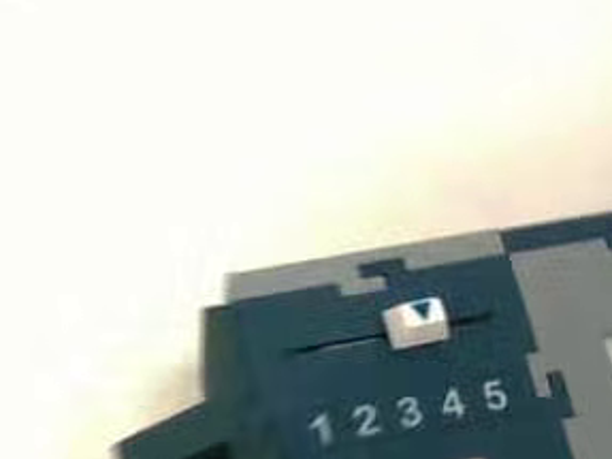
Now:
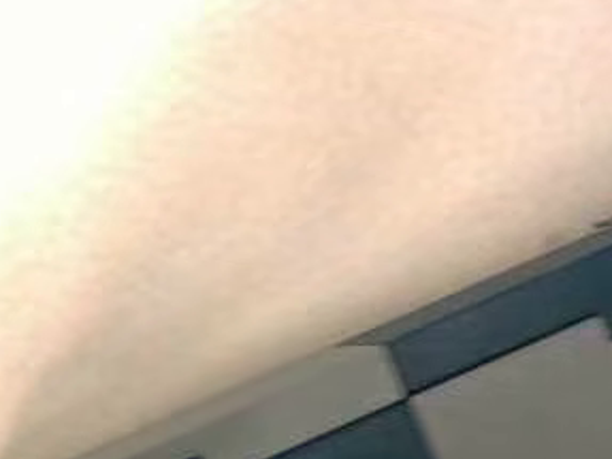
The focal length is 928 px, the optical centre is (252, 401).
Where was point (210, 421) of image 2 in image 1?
[410, 247]
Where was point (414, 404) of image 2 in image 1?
[511, 257]
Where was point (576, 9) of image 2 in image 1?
[601, 175]
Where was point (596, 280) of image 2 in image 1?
[603, 223]
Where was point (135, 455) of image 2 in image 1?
[371, 251]
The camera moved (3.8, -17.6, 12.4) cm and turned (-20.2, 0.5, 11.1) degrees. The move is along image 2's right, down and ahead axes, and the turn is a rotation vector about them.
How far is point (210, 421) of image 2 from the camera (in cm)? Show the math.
Match in image 1: (410, 247)
Lens distortion: small
With the camera's turn undone = (410, 247) rotated by (20.2, -0.5, -11.1) degrees = (351, -157)
Shift in y = -157 - 421 = -578 px
Pixels from centre = -157 - 401 = -558 px
Depth = (focal length * move down - pixels from centre * move ahead) / shift = (928 * (-17.6) - (-558) * 12.4) / (-578) = (-16332.8 - (-6919.2)) / (-578) = -9413.6 / (-578) = 16.3 cm
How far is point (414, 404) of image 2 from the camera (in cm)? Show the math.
Match in image 1: (511, 257)
Lens distortion: small
With the camera's turn undone = (511, 257) rotated by (20.2, -0.5, -11.1) degrees = (466, -168)
Shift in y = -168 - 404 = -572 px
Pixels from centre = -168 - 401 = -569 px
Depth = (focal length * move down - pixels from centre * move ahead) / shift = (928 * (-17.6) - (-569) * 12.4) / (-572) = (-16332.8 - (-7055.6)) / (-572) = -9277.2 / (-572) = 16.2 cm
